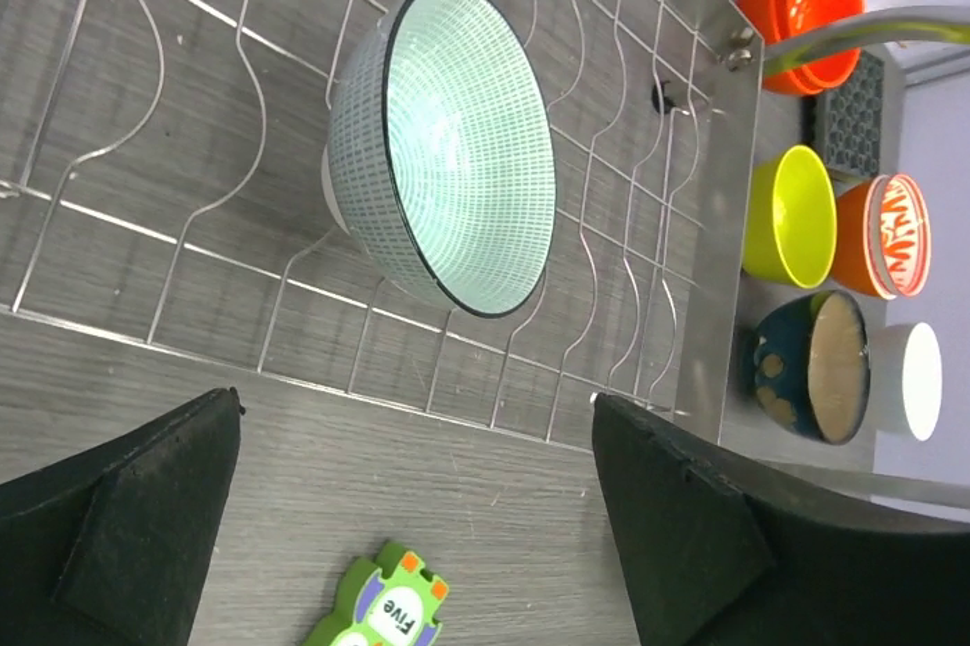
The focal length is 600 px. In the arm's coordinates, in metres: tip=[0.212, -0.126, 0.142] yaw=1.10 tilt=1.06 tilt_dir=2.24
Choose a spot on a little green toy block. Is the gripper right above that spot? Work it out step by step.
Little green toy block: pixel (381, 627)
Going straight down, the gripper lands at: (232, 388)
Gap right in the image ≈ 0.065 m
Gap up in the image ≈ -0.113 m
Image right, in the arm's axes = (cos(yaw), sin(yaw)) = (cos(1.10), sin(1.10)) = (0.454, 0.891)
Image up, in the arm's axes = (-sin(yaw), cos(yaw)) = (-0.891, 0.454)
Move = gap right × image right + gap up × image up = 0.065 × (0.454, 0.891) + (-0.113) × (-0.891, 0.454) = (0.130, 0.007) m
Target = tip + move = (0.212, -0.126) + (0.130, 0.007) = (0.342, -0.119) m
Distance to move = √(0.130² + 0.007²) = 0.130 m
Lined up (within 0.02 m)? 0.130 ≥ 0.02, so no
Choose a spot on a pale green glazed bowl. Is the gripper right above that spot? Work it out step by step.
Pale green glazed bowl: pixel (438, 151)
Going straight down, the gripper lands at: (232, 388)
Gap right in the image ≈ 0.058 m
Gap up in the image ≈ 0.095 m
Image right, in the arm's axes = (cos(yaw), sin(yaw)) = (cos(1.10), sin(1.10)) = (0.454, 0.891)
Image up, in the arm's axes = (-sin(yaw), cos(yaw)) = (-0.891, 0.454)
Move = gap right × image right + gap up × image up = 0.058 × (0.454, 0.891) + 0.095 × (-0.891, 0.454) = (-0.058, 0.095) m
Target = tip + move = (0.212, -0.126) + (-0.058, 0.095) = (0.154, -0.031) m
Distance to move = √((-0.058)² + 0.095²) = 0.111 m
Lined up (within 0.02 m)? 0.111 ≥ 0.02, so no
